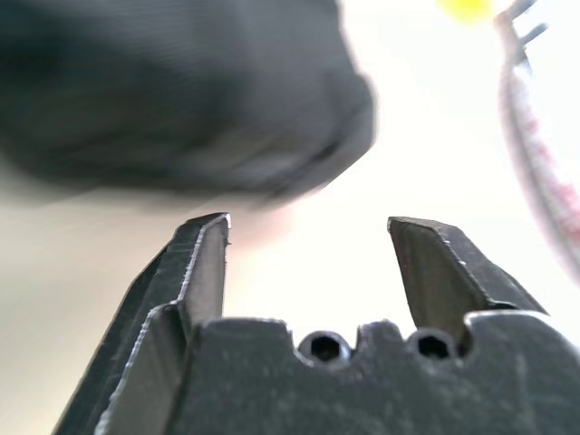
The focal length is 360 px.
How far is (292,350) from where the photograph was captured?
55mm

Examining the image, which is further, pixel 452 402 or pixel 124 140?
pixel 124 140

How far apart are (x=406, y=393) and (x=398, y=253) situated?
0.06 meters

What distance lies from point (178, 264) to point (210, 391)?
0.092ft

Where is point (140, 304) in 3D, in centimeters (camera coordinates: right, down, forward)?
(-2.6, 1.6, 6.3)

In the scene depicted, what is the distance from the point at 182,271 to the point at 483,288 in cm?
5.5

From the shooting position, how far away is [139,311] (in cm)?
6.1

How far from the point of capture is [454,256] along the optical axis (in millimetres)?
72

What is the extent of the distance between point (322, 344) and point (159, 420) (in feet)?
0.10

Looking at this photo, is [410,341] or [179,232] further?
[179,232]

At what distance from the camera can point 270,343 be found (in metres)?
0.06

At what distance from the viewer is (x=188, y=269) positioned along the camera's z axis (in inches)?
2.72

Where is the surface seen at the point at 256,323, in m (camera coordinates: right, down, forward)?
(-0.005, 0.018, 0.058)

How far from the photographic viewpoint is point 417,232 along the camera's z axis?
0.289 feet

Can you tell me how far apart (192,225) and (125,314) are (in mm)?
31

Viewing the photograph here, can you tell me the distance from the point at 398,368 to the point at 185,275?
4.0 centimetres

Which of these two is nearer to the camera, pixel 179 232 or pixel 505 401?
pixel 505 401

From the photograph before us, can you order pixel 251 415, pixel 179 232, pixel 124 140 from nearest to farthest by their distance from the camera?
1. pixel 251 415
2. pixel 179 232
3. pixel 124 140

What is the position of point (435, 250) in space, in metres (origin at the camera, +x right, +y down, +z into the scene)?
(0.032, 0.008, 0.078)

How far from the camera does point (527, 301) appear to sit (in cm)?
6.2

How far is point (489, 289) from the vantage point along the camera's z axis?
0.209ft

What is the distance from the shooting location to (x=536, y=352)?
54mm

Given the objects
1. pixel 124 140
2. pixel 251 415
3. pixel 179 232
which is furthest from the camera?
pixel 124 140
